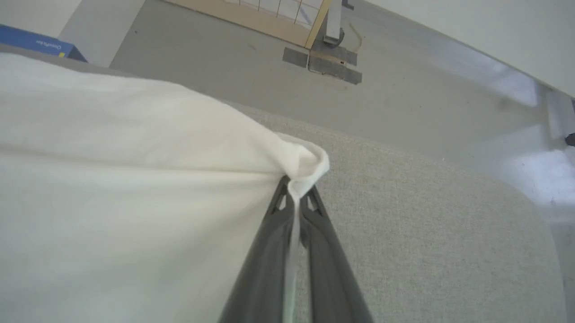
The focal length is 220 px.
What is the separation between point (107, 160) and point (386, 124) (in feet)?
2.25

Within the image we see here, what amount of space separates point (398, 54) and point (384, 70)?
10.2 centimetres

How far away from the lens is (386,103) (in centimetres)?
69.4

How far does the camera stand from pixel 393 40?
0.78 metres

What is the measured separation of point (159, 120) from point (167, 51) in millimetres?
538

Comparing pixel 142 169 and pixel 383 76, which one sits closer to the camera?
pixel 142 169

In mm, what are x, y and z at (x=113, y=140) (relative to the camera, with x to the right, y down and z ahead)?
(-122, -15, 152)

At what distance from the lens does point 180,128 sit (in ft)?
0.53

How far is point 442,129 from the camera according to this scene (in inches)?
28.50

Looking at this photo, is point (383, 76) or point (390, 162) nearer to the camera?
point (390, 162)

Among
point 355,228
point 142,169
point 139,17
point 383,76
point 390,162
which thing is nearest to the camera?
point 142,169

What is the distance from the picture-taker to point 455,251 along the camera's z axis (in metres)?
0.20

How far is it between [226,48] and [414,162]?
582 mm

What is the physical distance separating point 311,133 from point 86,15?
1.759 feet

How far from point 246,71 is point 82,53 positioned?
35.5 centimetres

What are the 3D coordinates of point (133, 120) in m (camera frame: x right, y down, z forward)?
(-0.112, -0.029, 0.158)

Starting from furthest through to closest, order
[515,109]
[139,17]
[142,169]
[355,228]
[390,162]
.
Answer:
[515,109] → [139,17] → [390,162] → [355,228] → [142,169]

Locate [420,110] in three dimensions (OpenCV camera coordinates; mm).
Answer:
(437, -165, 722)

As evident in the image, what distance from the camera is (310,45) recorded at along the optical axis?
2.140ft

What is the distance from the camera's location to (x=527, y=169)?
0.78 meters

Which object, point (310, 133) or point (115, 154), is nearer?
point (115, 154)

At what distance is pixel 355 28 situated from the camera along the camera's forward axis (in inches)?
29.26

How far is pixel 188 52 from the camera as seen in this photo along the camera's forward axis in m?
0.59
